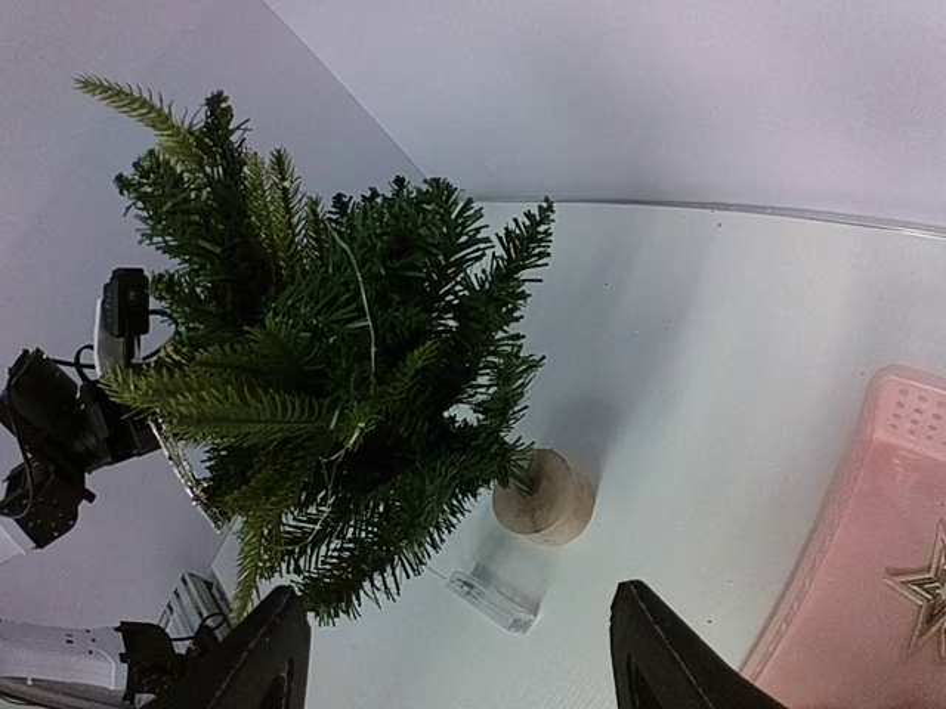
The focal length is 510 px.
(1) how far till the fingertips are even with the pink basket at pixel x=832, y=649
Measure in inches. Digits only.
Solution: 2.5
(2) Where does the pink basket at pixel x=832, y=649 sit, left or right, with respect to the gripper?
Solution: right
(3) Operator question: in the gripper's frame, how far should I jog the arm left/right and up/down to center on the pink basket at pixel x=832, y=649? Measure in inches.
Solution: right by 9.8 and down by 7.6
